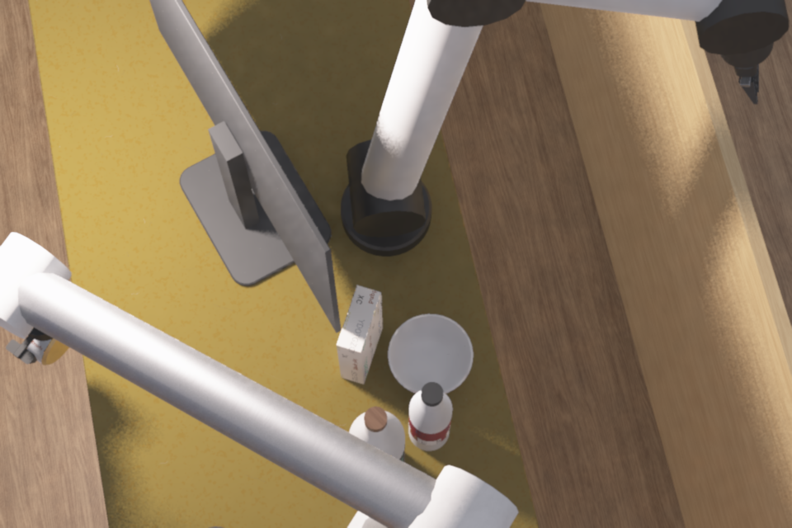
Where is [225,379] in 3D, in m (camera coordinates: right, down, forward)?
(-0.191, 0.129, 1.670)

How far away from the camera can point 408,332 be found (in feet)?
7.314

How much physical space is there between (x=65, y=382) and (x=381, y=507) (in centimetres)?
145.7

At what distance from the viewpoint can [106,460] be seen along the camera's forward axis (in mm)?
2192

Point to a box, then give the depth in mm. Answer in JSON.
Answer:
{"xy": [360, 334], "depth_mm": 2070}

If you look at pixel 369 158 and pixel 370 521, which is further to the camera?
pixel 369 158

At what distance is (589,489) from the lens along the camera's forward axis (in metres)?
2.806

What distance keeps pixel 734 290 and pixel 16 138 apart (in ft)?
5.148

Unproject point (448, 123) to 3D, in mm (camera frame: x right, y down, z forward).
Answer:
(107, -288, 3051)

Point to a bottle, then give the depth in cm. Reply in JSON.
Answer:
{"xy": [430, 417], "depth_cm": 204.1}

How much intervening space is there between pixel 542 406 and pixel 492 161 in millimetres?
516

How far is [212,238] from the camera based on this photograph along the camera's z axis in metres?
2.294

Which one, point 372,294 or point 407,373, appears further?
point 407,373

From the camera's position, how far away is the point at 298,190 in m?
2.319

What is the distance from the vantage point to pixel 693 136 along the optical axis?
220.8 cm

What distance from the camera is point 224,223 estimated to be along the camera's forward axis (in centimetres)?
230.2

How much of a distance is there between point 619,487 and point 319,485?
1316mm

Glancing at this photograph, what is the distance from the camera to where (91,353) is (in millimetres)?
1746
